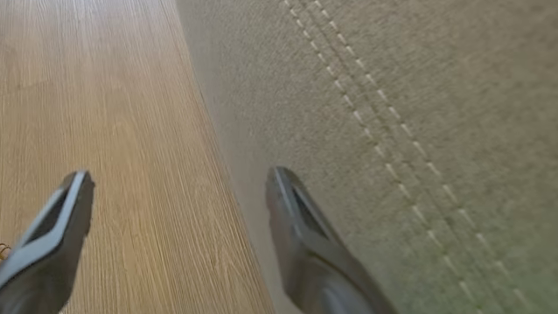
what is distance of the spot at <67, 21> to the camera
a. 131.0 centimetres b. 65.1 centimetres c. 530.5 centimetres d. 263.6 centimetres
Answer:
b
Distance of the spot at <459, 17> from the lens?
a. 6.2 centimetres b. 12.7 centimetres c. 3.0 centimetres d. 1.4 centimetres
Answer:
b
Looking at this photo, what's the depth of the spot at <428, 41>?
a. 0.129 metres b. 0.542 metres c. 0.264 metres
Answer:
a
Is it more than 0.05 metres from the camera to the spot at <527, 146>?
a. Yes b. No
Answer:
a
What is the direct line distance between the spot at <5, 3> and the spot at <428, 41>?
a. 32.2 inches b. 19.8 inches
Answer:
a
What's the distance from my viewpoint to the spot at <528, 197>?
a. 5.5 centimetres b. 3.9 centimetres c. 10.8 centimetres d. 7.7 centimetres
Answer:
c
